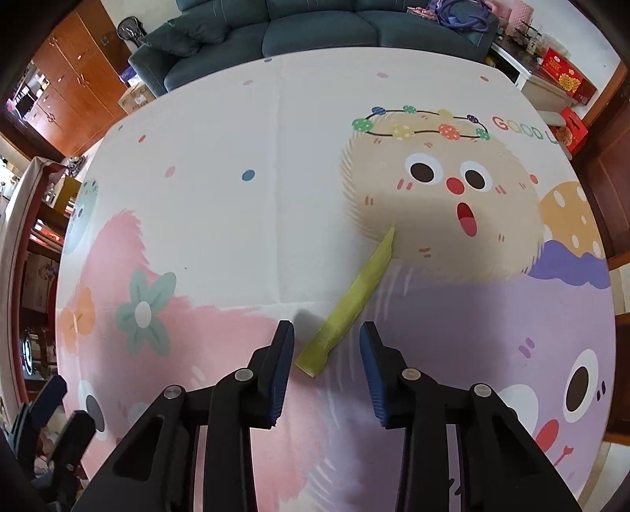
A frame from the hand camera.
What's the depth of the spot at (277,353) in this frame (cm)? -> 9.3 centimetres
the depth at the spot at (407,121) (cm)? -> 16.9 centimetres
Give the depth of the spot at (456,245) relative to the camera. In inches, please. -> 5.5 inches
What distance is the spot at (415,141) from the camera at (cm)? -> 16.3 centimetres
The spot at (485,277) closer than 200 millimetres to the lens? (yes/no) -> yes
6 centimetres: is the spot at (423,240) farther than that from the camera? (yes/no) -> yes
